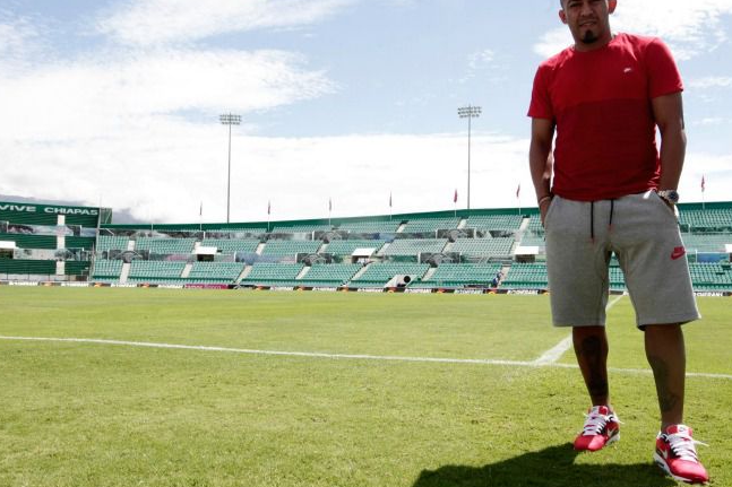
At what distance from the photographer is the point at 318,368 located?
5223mm

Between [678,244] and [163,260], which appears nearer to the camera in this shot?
[678,244]

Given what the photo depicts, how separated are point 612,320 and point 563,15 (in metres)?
11.4

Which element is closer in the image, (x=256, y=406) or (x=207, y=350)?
(x=256, y=406)

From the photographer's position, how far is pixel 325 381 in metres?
4.59

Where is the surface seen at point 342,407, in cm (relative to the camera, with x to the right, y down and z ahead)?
(-15, 99, 369)

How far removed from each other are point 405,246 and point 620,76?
5857 centimetres

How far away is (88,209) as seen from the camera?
71.0 meters

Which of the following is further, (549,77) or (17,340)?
(17,340)

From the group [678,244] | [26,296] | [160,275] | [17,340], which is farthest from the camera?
[160,275]

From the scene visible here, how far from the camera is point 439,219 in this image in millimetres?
62941

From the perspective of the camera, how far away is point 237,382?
4.58m

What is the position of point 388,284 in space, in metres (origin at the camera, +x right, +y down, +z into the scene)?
(1.95, 3.57, 53.26)

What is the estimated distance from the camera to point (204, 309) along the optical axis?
1682cm

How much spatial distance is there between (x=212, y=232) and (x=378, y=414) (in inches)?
2760

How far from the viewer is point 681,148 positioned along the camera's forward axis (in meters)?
2.93

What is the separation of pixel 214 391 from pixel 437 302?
2142cm

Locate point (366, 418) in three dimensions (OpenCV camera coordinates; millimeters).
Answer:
(-2, 978, 3403)

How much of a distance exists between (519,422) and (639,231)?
1242mm

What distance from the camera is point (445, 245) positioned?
196 feet

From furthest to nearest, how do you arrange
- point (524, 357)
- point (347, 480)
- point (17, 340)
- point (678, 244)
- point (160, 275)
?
point (160, 275) > point (17, 340) > point (524, 357) > point (678, 244) > point (347, 480)

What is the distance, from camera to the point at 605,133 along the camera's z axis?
3.07 m

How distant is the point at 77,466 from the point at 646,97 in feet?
10.3
